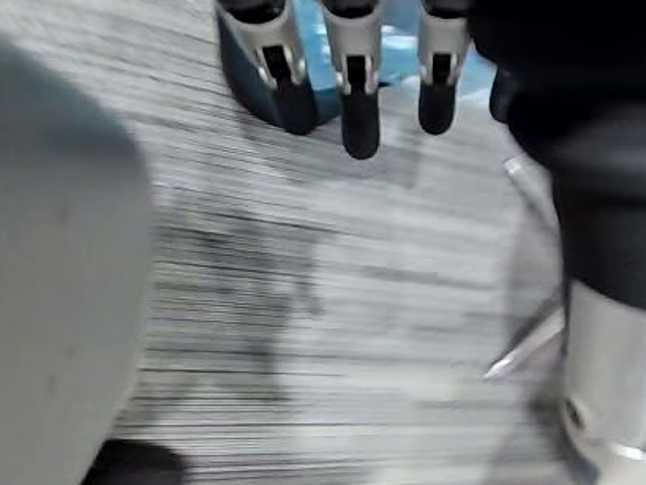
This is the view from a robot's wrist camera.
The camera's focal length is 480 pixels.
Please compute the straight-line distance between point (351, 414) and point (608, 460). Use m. About 0.574 m, straight-line.
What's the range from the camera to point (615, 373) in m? Somewhere near 0.062 m.
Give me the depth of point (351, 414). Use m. That's 0.616 m.
